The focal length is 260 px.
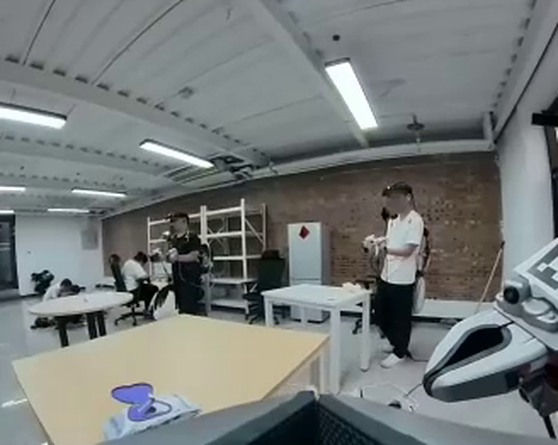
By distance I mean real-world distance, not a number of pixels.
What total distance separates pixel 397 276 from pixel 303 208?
2776mm

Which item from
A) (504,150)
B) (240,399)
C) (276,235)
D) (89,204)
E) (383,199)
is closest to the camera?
(240,399)

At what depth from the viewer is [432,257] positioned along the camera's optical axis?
3.456 m

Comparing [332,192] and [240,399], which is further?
[332,192]

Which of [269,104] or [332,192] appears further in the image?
[332,192]

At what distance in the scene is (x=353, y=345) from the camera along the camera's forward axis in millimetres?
2699

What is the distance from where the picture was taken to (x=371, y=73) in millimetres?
2472

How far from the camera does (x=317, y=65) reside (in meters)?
2.227

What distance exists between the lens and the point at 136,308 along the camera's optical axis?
14.380 feet

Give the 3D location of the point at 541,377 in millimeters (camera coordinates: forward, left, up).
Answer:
(126, -226, -125)

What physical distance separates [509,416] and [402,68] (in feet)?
10.518

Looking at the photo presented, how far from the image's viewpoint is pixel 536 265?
170mm

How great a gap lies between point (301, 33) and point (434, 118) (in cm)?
226.8

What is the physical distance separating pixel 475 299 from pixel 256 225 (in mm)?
4126

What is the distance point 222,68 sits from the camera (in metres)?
2.493

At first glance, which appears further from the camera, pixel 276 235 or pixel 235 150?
pixel 276 235

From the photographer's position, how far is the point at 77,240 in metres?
5.989

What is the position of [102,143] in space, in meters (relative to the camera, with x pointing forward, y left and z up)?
(3.882, 2.860, 1.365)

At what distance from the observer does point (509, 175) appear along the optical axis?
2620mm

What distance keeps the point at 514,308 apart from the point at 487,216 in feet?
13.307

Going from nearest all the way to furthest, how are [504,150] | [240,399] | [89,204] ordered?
[240,399] → [504,150] → [89,204]

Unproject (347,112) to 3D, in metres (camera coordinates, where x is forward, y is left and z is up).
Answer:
(3.023, -0.802, 1.356)

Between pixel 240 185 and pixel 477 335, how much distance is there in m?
5.487
